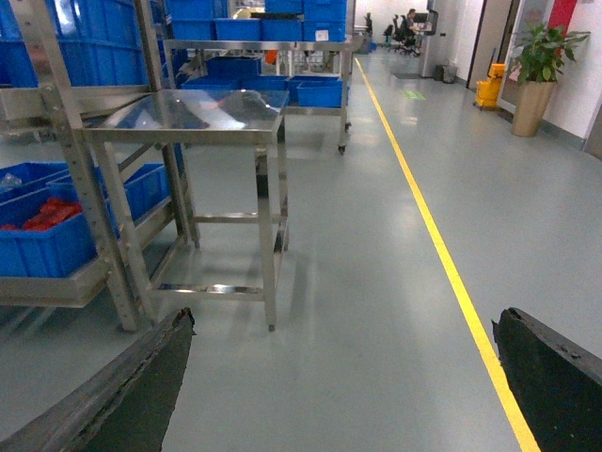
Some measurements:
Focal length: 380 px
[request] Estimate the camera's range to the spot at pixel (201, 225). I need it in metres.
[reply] 2.19 m.
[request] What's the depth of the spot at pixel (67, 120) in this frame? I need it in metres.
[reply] 1.01 m.
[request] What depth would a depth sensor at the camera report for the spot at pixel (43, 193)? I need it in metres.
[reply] 1.50 m.
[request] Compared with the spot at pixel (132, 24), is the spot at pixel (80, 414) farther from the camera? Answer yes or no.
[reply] No.
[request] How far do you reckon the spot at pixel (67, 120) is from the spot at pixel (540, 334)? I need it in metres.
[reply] 1.21 m.
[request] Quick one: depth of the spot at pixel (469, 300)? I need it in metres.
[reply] 1.63 m.
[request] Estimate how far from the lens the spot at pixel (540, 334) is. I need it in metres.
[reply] 0.09 m.
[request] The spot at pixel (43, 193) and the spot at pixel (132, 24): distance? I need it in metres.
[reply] 0.76 m.
